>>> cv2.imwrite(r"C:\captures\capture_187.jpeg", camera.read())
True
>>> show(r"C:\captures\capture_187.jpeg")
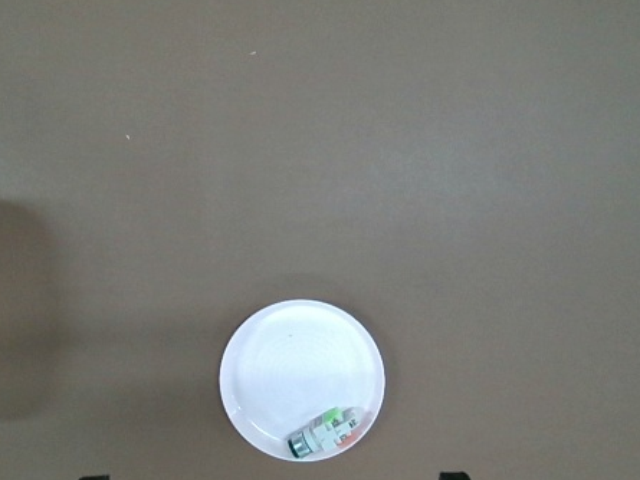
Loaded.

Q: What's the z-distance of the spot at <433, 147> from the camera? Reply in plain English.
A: Looks like 62.5cm.
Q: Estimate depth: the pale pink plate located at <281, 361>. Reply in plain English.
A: 62.5cm from the camera.
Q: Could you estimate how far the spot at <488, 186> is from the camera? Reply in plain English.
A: 62.4cm or so.
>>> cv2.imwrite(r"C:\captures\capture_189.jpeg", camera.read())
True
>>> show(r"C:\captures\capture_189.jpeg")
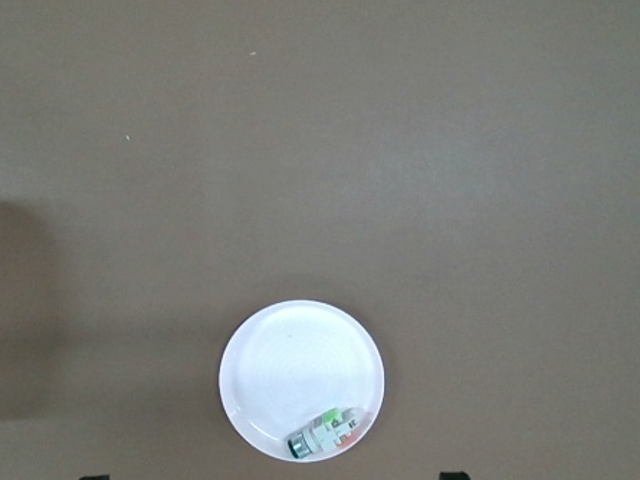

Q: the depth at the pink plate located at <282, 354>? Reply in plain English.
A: The pink plate located at <282, 354> sits about 62.4cm away.
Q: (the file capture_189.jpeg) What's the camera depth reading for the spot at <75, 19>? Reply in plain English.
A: Looks like 63.2cm.
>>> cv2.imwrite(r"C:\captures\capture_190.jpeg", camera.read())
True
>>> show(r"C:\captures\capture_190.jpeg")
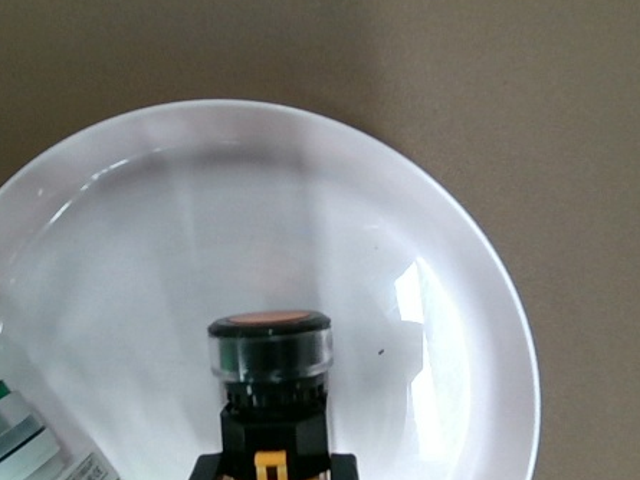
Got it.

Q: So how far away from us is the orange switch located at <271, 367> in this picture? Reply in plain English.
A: Close to 14.2cm.
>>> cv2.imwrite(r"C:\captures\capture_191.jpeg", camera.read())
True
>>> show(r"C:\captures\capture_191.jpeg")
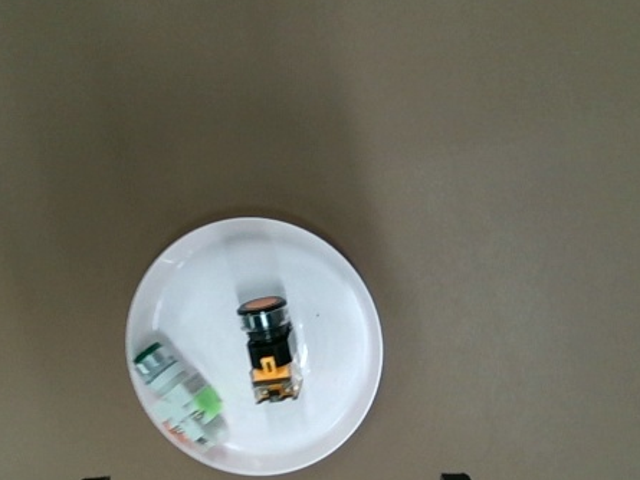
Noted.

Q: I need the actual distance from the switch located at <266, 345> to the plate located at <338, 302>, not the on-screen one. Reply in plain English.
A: 6.0cm or so.
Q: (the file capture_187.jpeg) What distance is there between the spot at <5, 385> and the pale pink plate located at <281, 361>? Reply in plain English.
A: 32.7cm or so.
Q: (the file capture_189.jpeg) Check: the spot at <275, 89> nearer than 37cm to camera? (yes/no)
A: No.
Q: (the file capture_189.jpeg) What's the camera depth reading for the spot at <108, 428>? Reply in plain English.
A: The depth is 63.1cm.
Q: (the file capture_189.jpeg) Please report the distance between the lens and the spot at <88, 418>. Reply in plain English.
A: It's 63.1cm away.
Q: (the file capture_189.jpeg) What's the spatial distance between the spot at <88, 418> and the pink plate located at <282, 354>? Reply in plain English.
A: About 24.2cm, straight-line.
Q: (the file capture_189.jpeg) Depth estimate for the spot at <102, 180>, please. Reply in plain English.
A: I'd say 63.1cm.
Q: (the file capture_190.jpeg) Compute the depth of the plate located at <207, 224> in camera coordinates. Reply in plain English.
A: Maybe 17.0cm.
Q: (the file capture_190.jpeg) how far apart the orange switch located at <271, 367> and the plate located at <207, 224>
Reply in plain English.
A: Approximately 5.2cm.
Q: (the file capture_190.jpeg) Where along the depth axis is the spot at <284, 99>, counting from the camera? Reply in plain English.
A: Approximately 17.2cm.
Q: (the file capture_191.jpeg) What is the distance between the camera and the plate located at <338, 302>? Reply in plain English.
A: It's 39.2cm away.
